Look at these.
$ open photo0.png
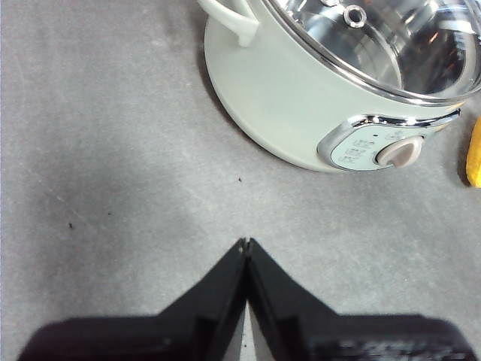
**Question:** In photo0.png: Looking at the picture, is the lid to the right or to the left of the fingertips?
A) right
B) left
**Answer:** A

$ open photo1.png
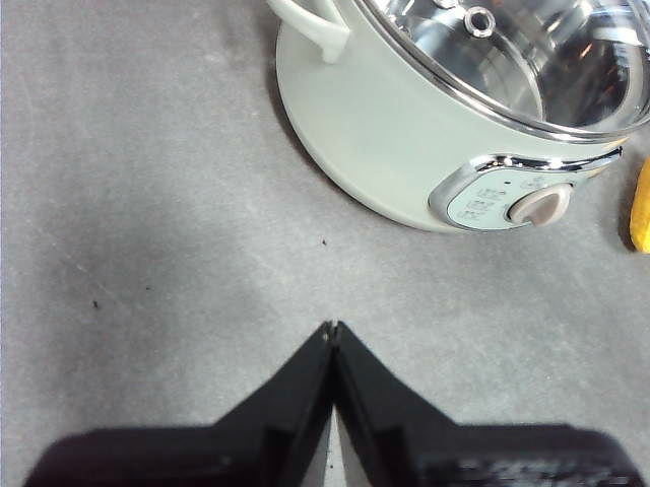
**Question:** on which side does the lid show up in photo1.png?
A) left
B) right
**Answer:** B

